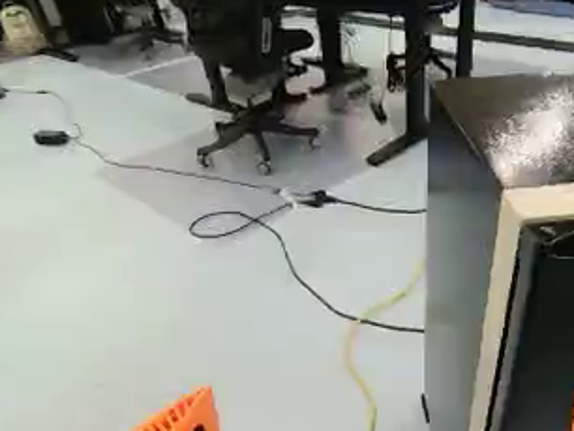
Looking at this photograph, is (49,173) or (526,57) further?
(526,57)

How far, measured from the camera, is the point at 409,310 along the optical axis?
4.584ft

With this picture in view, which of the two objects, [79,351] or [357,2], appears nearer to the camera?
[79,351]

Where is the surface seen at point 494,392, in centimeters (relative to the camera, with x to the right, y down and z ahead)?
(23.0, 19.8, 44.9)

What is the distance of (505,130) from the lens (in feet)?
1.62

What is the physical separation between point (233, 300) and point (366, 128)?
171.4 cm

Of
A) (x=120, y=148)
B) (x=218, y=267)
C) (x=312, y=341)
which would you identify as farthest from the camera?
(x=120, y=148)

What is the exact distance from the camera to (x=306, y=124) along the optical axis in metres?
3.10

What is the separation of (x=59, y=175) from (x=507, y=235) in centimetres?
282.6

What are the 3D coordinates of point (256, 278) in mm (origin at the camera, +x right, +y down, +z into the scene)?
(-111, 235, 1700)

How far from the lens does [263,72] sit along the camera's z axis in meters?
2.25

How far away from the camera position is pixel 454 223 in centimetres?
58.4

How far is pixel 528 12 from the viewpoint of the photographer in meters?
5.12

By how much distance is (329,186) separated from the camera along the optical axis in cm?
227.5

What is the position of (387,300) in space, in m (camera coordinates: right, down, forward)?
(0.328, 0.283, 1.459)

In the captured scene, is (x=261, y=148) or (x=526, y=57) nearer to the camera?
(x=261, y=148)

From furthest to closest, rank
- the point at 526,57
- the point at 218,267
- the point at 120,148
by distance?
the point at 526,57 > the point at 120,148 > the point at 218,267

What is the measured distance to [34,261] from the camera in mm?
2060

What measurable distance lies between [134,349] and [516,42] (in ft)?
14.10

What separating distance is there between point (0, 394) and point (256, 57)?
160.0cm

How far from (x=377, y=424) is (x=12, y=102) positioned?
420.9 cm

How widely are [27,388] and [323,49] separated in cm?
316.4

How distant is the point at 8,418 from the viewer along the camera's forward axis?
52.22 inches
